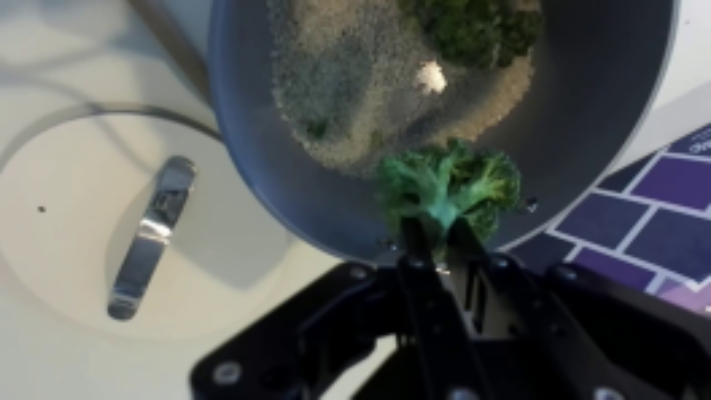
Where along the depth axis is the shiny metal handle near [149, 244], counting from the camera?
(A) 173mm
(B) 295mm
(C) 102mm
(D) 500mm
B
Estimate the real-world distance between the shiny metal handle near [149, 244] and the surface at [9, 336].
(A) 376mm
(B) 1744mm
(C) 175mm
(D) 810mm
C
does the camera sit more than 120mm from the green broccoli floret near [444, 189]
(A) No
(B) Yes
B
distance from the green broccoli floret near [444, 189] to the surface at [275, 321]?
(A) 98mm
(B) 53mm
A
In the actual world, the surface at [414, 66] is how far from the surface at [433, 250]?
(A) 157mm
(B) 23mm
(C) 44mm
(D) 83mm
A
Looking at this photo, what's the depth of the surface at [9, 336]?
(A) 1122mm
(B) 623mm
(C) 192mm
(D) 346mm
D
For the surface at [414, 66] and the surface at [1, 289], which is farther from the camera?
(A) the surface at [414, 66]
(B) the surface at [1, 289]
B
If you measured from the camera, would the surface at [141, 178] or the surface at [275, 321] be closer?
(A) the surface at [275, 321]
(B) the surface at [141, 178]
A
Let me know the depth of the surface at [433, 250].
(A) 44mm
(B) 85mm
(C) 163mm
C
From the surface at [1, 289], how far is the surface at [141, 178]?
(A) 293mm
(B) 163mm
B
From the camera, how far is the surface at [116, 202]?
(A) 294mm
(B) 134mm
A
